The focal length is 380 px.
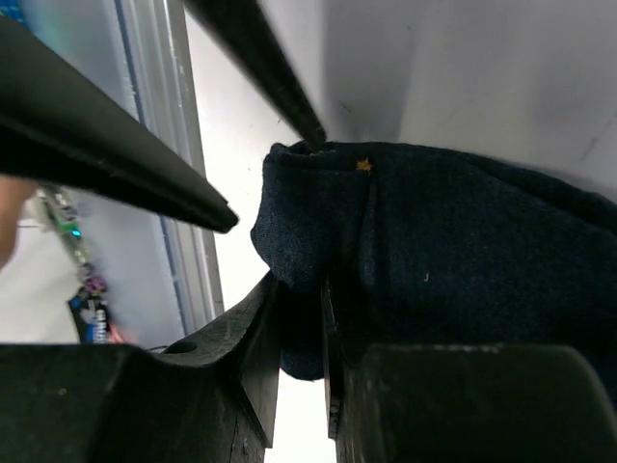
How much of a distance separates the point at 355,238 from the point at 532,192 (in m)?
0.054

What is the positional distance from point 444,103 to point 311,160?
4.2cm

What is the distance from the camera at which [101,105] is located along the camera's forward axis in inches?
3.13

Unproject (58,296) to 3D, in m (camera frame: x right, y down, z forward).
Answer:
(-0.576, 0.150, 0.838)

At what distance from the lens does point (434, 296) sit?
115mm

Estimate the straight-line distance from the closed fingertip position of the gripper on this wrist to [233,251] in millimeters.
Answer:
100

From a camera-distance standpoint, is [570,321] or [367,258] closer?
[570,321]

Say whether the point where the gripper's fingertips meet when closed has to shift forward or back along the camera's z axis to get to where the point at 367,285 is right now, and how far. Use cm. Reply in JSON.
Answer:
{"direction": "back", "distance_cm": 2.3}

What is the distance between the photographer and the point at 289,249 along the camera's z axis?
12.7cm

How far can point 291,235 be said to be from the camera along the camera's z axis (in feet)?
0.412

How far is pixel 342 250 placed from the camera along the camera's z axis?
128 millimetres

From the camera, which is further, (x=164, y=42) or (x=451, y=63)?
(x=164, y=42)

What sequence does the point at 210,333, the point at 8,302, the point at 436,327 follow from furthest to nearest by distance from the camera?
the point at 8,302, the point at 436,327, the point at 210,333

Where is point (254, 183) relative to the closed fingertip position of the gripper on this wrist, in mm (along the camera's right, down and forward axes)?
(-26, -42, 43)

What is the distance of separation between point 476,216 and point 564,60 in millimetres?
40

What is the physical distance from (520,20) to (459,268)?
2.48 inches

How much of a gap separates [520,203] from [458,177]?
1.7 centimetres

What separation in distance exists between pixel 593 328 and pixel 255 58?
96mm

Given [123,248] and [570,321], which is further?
[123,248]

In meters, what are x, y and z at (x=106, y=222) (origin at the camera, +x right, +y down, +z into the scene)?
(-0.272, -0.009, 0.489)

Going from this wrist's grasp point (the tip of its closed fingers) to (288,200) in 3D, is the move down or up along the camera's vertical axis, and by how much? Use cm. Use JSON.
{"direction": "up", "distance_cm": 2.8}

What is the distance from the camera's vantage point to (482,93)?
9.6 cm

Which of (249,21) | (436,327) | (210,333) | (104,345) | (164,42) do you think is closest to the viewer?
(104,345)

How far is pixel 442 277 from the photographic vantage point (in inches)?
4.42

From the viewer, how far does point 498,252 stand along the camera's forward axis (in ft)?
0.326

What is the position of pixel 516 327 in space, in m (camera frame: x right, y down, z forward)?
(0.054, 0.026, 0.101)

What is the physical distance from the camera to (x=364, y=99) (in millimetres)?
125
